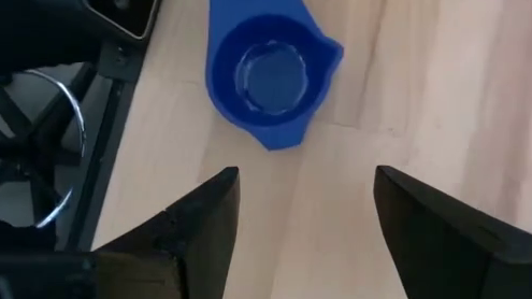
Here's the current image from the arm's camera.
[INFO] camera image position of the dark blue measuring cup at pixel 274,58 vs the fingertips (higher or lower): higher
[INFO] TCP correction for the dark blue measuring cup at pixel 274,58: 0.010 m to the left; 0.026 m up
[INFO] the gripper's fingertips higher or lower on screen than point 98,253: higher
